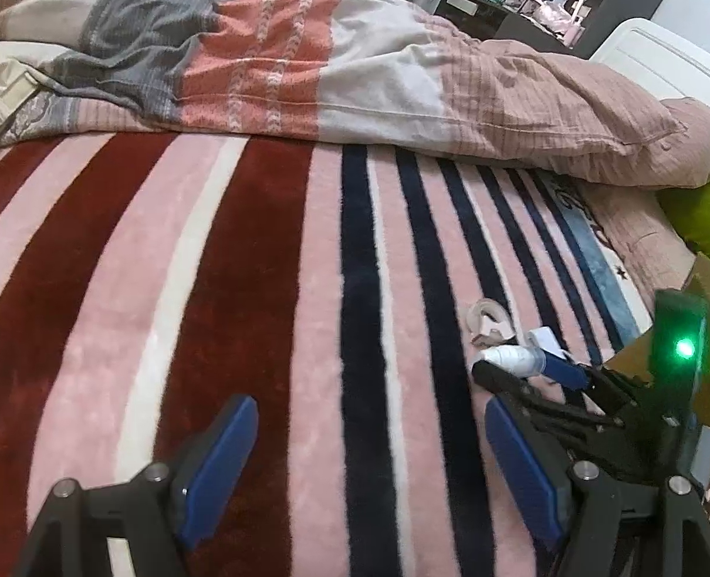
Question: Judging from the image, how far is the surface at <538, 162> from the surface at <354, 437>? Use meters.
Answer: 0.530 m

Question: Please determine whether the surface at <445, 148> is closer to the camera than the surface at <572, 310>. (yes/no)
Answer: no

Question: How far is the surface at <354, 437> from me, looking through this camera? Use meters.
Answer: 0.199 m

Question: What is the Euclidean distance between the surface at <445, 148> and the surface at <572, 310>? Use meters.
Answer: 0.249 m

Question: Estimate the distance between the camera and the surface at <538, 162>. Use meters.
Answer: 0.516 m

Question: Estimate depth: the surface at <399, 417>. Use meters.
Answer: 0.218 m

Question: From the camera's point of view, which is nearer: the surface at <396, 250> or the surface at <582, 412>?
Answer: the surface at <582, 412>

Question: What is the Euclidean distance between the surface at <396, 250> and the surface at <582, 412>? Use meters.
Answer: 0.202 m

